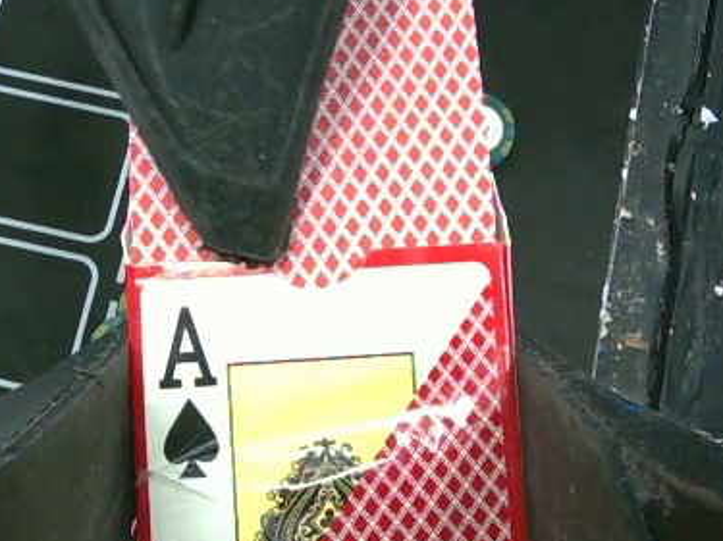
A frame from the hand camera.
<question>For the surface at 157,58 and the surface at 481,493, whose distance to the camera is larger?</question>
<answer>The surface at 157,58.</answer>
<question>How far does the camera sit from the surface at 554,530?</question>
<answer>Approx. 4.1 centimeters.</answer>
<question>How far apart are the surface at 174,166 and the surface at 481,493 in real space, point to point?</question>
<answer>Approx. 7.0 centimeters.</answer>
<question>Identify the one closer to the camera: the surface at 74,154 or the surface at 479,326.</question>
<answer>The surface at 479,326.</answer>
<question>Depth of the surface at 716,314 from the viewer?</question>
<answer>Approx. 40.5 centimeters.</answer>
<question>At what distance from the camera does the surface at 174,166 appear?</question>
<answer>Approx. 11.6 centimeters.</answer>
<question>The surface at 74,154 from the surface at 157,58, distance?</question>
<answer>Approx. 30.1 centimeters.</answer>
